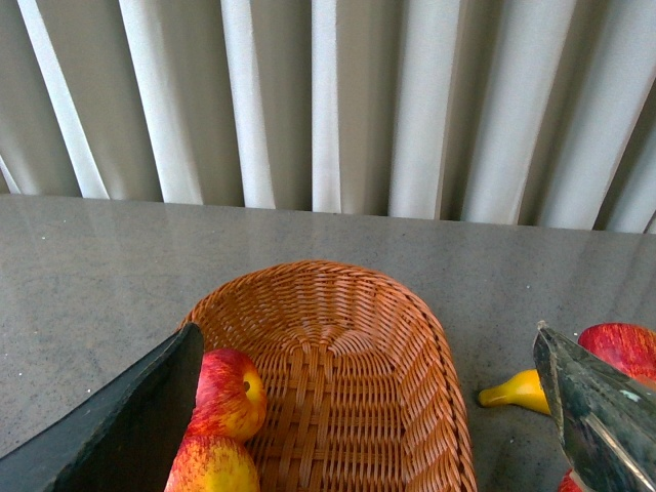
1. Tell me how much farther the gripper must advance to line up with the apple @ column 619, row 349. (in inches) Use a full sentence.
In the pointing direction, the distance still to close between the jaws and the apple @ column 619, row 349 is 7.2 inches.
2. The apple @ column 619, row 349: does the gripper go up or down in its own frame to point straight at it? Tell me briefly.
It's down.
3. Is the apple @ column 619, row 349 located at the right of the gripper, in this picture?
yes
